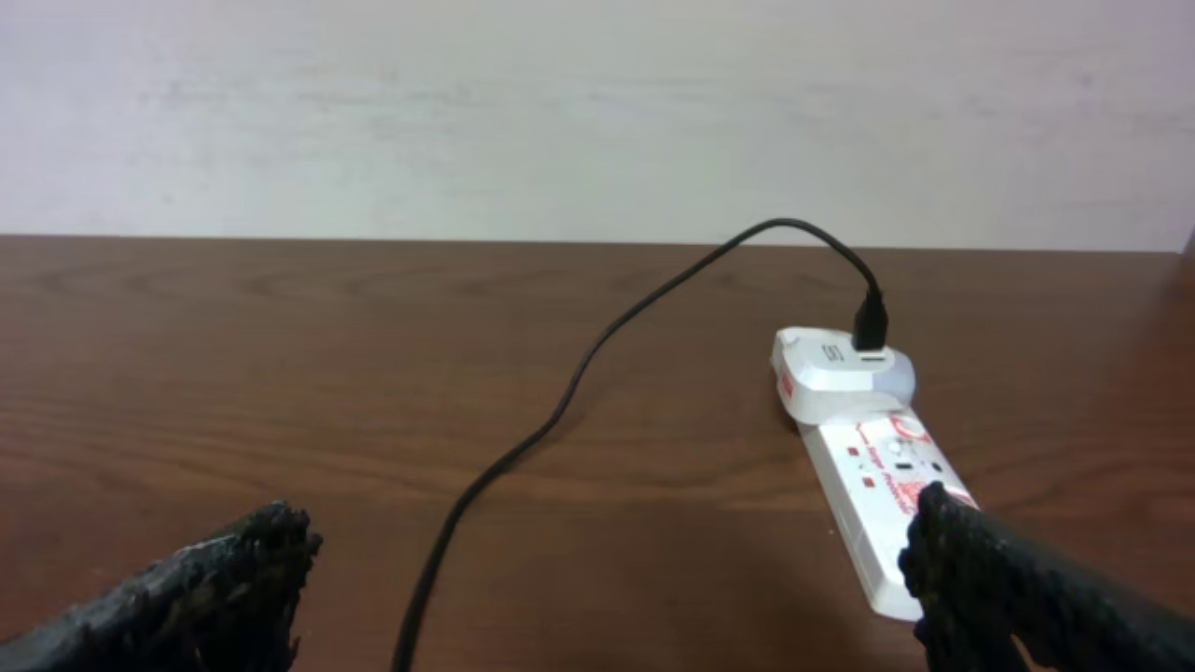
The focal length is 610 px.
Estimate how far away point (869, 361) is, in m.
0.328
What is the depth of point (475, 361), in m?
0.440
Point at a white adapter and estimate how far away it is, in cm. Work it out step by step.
Position in the image: (844, 389)
Opposite edges: (821, 486), (931, 439)
Apparent size = √((931 − 821)² + (486 − 439)²) = 120 px
Physical size ≈ 6.3 cm
Distance from the camera = focal length × physical size / apparent size = 610 × 6.3 / 120 = 32.0 cm
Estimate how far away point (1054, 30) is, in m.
0.516
